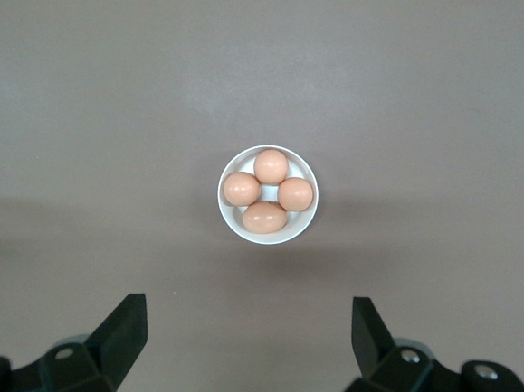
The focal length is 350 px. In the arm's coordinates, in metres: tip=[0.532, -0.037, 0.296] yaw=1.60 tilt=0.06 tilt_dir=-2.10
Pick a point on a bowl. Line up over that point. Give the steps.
Bowl: at (242, 163)
Where the gripper would land: (276, 207)
Offset right in the image ≈ -0.042 m
Offset up in the image ≈ 0.053 m
Image right, in the arm's axes = (cos(yaw), sin(yaw)) = (cos(1.60), sin(1.60)) = (-0.029, 1.000)
Image up, in the arm's axes = (-sin(yaw), cos(yaw)) = (-1.000, -0.029)
Move = offset right · image right + offset up · image up = -0.042 · (-0.029, 1.000) + 0.053 · (-1.000, -0.029) = (-0.052, -0.044) m
New position = tip + move = (0.532, -0.037) + (-0.052, -0.044) = (0.480, -0.081) m
Length of the move = √((-0.052)² + (-0.044)²) = 0.068 m
Lined up before moving (within 0.02 m)? 0.068 ≥ 0.02, so no
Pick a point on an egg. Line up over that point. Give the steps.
Egg: at (264, 218)
Where the gripper would land: (276, 207)
Offset right in the image ≈ -0.014 m
Offset up in the image ≈ -0.011 m
Image right, in the arm's axes = (cos(yaw), sin(yaw)) = (cos(1.60), sin(1.60)) = (-0.029, 1.000)
Image up, in the arm's axes = (-sin(yaw), cos(yaw)) = (-1.000, -0.029)
Move = offset right · image right + offset up · image up = -0.014 · (-0.029, 1.000) + (-0.011) · (-1.000, -0.029) = (0.011, -0.014) m
New position = tip + move = (0.532, -0.037) + (0.011, -0.014) = (0.543, -0.051) m
Length of the move = √(0.011² + (-0.014)²) = 0.018 m
Lined up before moving (within 0.02 m)? 0.018 < 0.02, so yes
